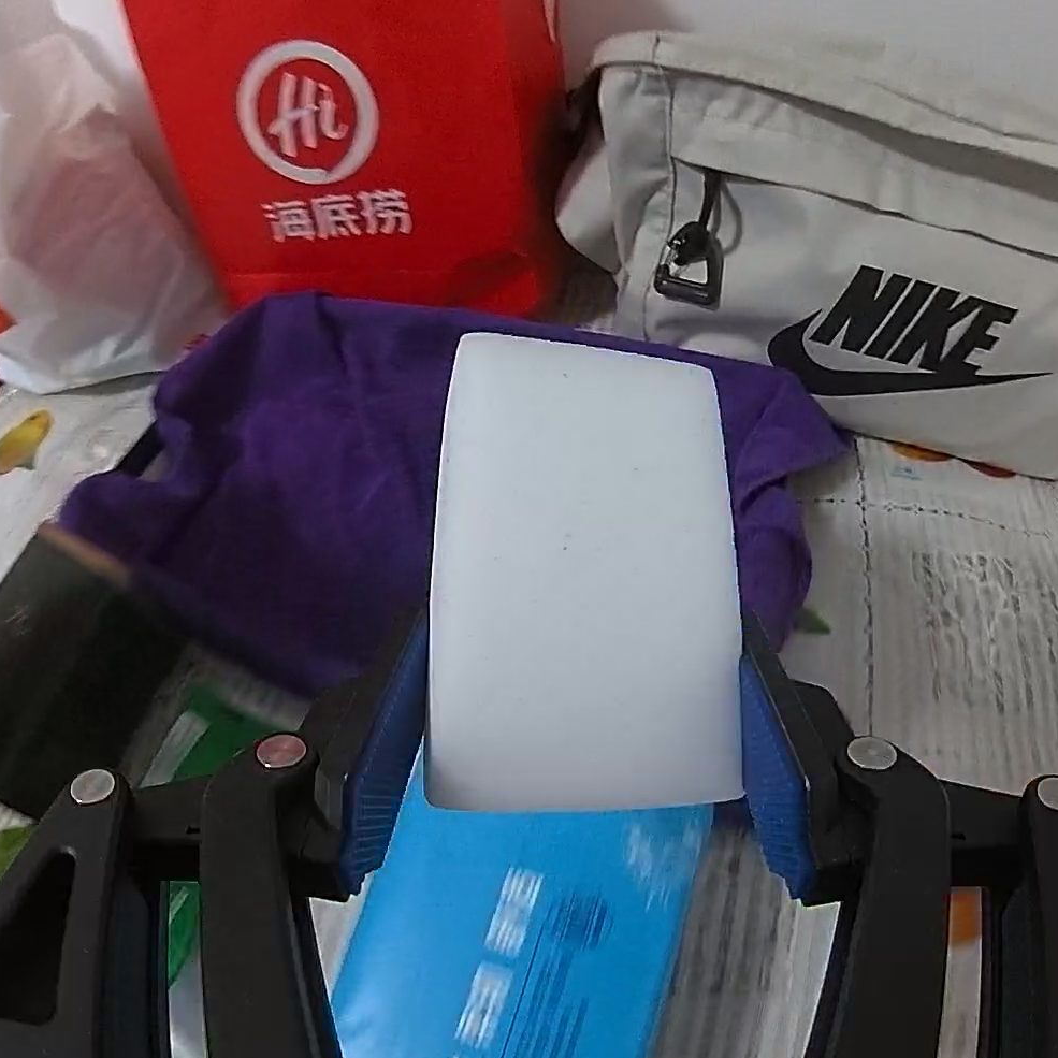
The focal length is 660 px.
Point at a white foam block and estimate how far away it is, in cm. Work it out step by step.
Pixel: (583, 556)
Endpoints: (432, 571), (735, 571)
Span in pixels = 735 − 432 = 303 px
Physical span ≈ 5.1 cm
Distance = focal length × physical span ÷ span in pixels = 660 × 5.1 ÷ 303 = 11.1 cm
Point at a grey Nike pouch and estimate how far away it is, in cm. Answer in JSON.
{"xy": [971, 270], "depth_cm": 25.1}
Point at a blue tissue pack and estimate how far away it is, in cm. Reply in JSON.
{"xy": [511, 948], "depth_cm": 13.4}
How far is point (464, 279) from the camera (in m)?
0.366
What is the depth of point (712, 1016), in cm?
15.6
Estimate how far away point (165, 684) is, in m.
0.248
